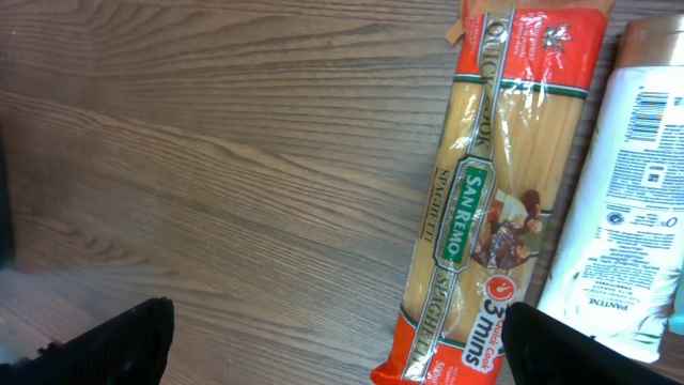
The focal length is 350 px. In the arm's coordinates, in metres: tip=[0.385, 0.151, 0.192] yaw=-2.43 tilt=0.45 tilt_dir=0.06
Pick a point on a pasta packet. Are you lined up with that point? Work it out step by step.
Pasta packet: pixel (532, 39)
Going straight down, the gripper lands at: (425, 202)
Offset right in the picture ≈ 0.060 m
Offset up in the picture ≈ 0.106 m
Picture right, in the arm's axes = (cos(yaw), sin(yaw)) = (cos(-2.43), sin(-2.43)) = (-0.757, -0.653)
Picture up, in the arm's axes = (-sin(yaw), cos(yaw)) = (0.653, -0.757)
Move = offset right * picture right + offset up * picture up = 0.060 * (-0.757, -0.653) + 0.106 * (0.653, -0.757) = (0.024, -0.119) m
New position = tip + move = (0.385, 0.151) + (0.024, -0.119) = (0.409, 0.032) m
Distance to move = sqrt(0.024^2 + (-0.119)^2) = 0.121 m
Lined up (within 0.02 m)? 0.121 >= 0.02, so no
